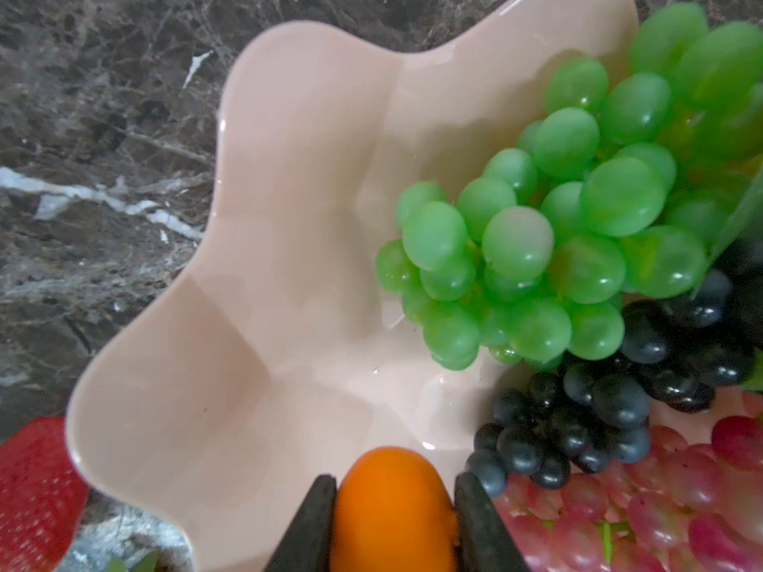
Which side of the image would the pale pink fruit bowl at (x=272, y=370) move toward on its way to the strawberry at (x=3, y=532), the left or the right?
left

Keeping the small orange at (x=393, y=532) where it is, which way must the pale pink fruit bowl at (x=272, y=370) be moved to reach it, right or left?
right

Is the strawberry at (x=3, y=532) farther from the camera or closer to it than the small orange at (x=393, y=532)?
farther

